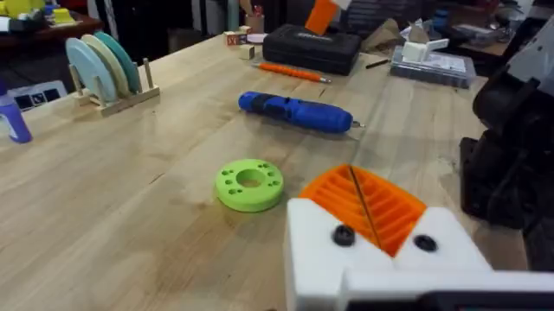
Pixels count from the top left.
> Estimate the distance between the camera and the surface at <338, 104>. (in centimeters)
64.7 centimetres
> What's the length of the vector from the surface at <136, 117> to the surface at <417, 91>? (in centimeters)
60.4 centimetres
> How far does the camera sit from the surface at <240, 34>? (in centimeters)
93.3 centimetres
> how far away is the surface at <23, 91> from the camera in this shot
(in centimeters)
132.4 centimetres
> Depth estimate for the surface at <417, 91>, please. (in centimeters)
72.6 centimetres
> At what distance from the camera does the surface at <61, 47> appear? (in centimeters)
165.5 centimetres
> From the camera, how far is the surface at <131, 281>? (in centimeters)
30.6 centimetres
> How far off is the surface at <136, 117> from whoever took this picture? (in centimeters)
55.7 centimetres
